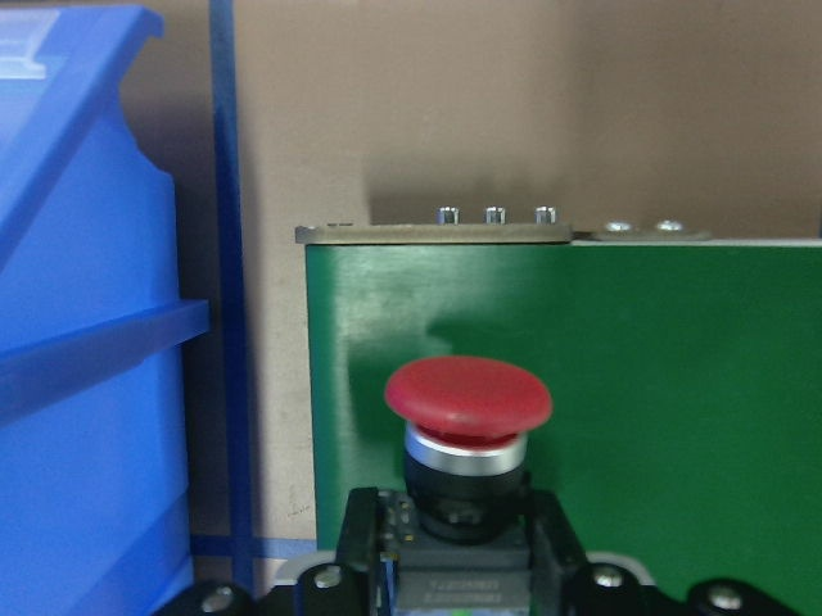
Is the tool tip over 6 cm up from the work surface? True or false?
True.
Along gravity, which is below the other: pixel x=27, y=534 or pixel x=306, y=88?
Pixel x=306, y=88.
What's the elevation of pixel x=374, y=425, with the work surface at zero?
7.0 cm.
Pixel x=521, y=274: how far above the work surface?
6.9 cm.
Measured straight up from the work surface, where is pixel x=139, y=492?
4.6 cm.
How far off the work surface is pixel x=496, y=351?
6.9 cm.
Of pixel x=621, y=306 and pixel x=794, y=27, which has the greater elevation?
Pixel x=621, y=306.
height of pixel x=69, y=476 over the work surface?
8.8 cm.
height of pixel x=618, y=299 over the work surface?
6.9 cm.
